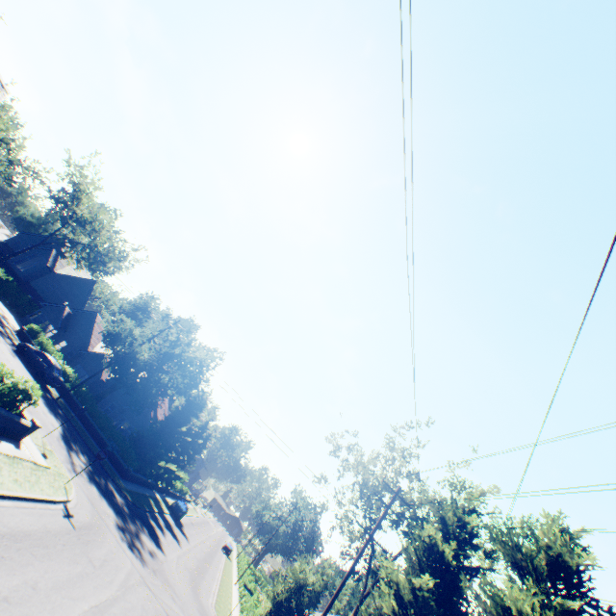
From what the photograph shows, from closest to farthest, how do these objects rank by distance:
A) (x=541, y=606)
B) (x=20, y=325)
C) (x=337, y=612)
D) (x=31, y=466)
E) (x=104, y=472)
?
(x=541, y=606)
(x=31, y=466)
(x=104, y=472)
(x=20, y=325)
(x=337, y=612)

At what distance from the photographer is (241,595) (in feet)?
114

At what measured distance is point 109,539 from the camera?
1498 cm

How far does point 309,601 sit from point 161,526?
192 feet

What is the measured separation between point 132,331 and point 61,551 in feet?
82.9

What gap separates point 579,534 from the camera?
376 inches

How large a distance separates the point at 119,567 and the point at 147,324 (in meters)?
74.3

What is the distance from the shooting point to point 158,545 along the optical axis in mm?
21875

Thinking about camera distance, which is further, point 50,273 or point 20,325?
point 50,273

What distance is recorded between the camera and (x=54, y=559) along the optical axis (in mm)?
10016

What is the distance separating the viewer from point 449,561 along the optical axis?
12.4 m

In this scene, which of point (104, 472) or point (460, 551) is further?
point (104, 472)

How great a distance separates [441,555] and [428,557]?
0.94 metres

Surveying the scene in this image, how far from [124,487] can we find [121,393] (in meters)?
17.8

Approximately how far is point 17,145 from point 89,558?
75.7 metres

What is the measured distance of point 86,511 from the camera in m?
15.0

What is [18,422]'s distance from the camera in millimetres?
13195

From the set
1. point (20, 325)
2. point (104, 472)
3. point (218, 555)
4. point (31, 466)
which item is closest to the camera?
point (31, 466)

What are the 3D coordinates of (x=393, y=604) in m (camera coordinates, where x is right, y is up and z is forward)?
(3.39, -11.80, 12.24)

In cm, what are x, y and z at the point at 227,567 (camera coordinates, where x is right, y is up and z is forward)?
(-1189, -3837, 4556)

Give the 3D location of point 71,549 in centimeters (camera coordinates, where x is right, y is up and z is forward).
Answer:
(-876, -894, 1141)

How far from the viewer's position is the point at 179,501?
38.1m

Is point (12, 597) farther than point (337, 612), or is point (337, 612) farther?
point (337, 612)
